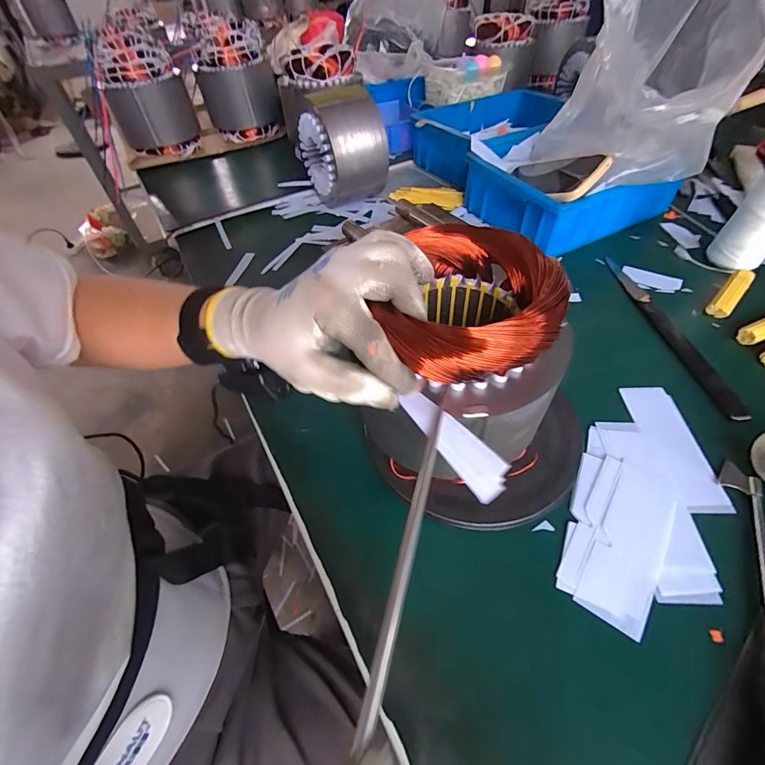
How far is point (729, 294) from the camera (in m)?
0.460
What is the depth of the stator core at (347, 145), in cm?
61.1
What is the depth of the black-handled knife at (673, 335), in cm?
44.6
